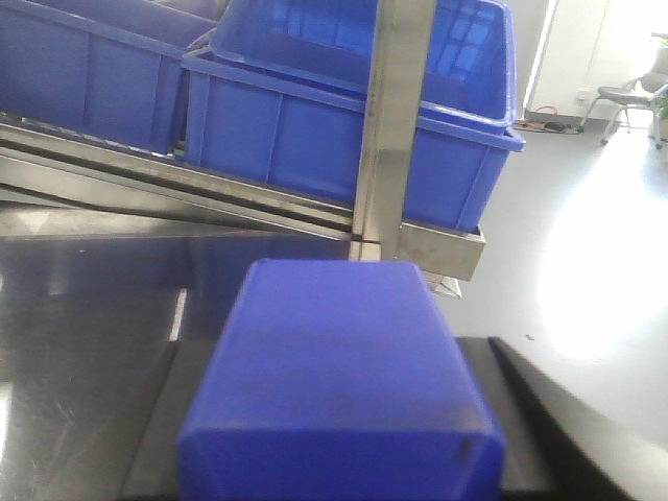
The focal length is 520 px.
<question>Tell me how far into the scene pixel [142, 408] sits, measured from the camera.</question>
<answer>3.5 inches.</answer>
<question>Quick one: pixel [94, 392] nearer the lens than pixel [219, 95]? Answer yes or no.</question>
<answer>Yes.</answer>
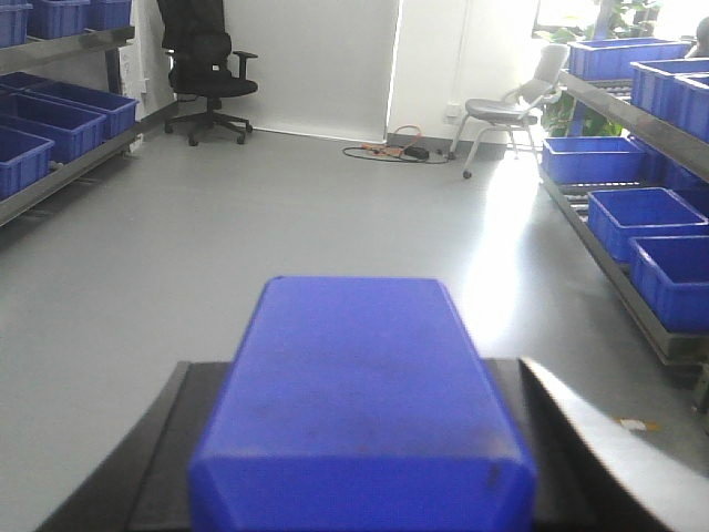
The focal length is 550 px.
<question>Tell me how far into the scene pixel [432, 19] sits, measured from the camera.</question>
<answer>137.4 inches.</answer>
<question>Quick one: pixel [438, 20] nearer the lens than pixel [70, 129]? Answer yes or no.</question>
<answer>No.</answer>
